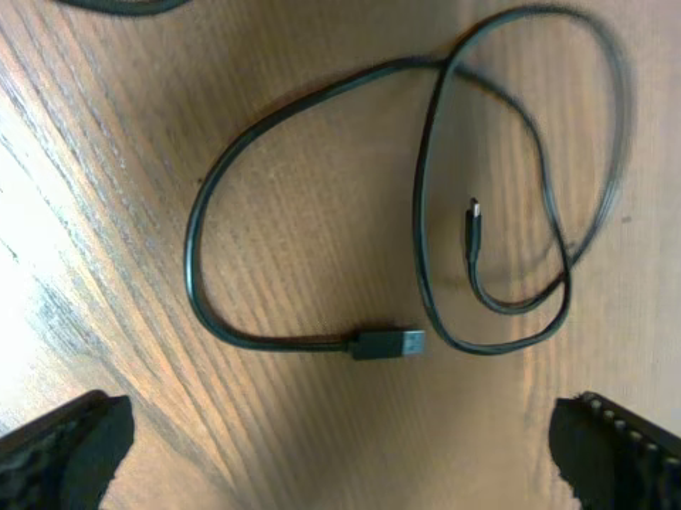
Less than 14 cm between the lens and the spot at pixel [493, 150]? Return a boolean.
False
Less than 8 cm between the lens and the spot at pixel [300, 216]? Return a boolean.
False
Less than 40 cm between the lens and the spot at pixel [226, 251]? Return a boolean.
True
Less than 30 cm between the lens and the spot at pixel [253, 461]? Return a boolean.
True
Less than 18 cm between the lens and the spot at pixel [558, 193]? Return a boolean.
False
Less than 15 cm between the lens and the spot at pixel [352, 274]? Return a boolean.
False
